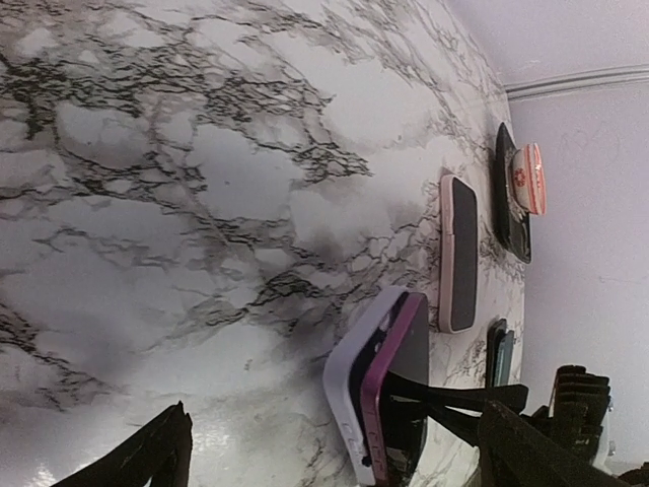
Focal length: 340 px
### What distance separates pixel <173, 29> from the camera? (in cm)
12.0 centimeters.

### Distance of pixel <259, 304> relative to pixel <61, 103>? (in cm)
12.0 centimeters.

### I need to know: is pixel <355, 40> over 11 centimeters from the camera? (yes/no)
Yes.

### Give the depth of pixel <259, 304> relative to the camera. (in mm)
154 millimeters.

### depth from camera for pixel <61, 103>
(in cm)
8.9 centimeters.

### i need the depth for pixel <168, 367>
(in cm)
12.0 centimeters.

